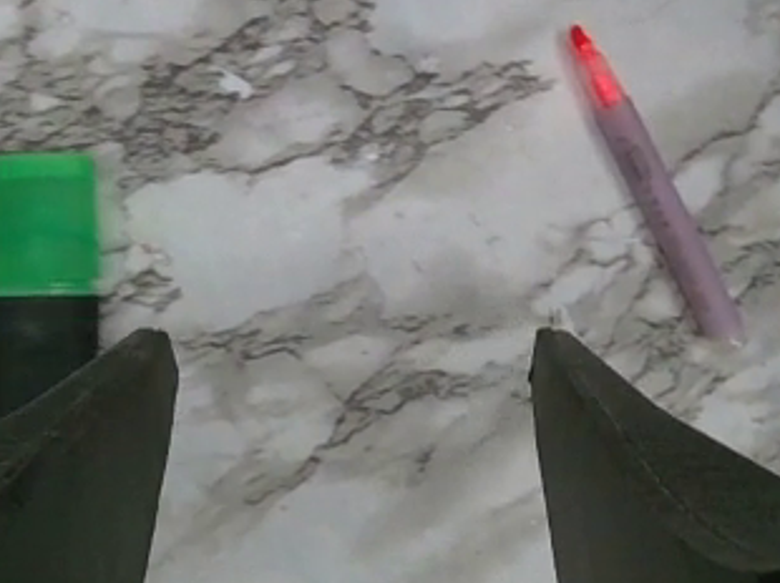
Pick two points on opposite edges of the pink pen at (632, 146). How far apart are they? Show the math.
Real span ≈ 10.2 cm
Edge pixels: (574, 29), (729, 339)
Span in pixels = √((729 − 574)² + (339 − 29)²) = 347 px
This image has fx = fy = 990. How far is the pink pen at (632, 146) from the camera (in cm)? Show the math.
Distance = focal length × real span ÷ span in pixels = 990 × 10.2 ÷ 347 = 29.1 cm
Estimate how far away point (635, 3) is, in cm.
30.3
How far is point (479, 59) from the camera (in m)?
0.286
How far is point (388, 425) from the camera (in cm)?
26.6
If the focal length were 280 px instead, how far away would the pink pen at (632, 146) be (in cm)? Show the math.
Distance = focal length × real span ÷ span in pixels = 280 × 10.2 ÷ 347 = 8.2 cm
